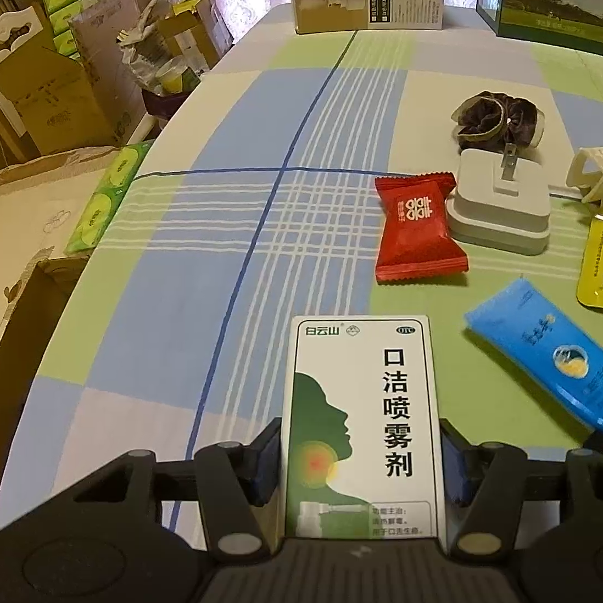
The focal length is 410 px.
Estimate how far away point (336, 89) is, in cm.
32.8
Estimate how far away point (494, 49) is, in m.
0.38
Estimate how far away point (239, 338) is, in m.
0.20
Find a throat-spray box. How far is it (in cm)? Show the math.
Pixel: (364, 423)
Opposite edges: (283, 429), (438, 427)
Size in the image = √((438 - 283)² + (429 - 427)²) = 155 px
Physical size ≈ 5.3 cm
Distance = focal length × physical size / size in the image = 410 × 5.3 / 155 = 14.0 cm
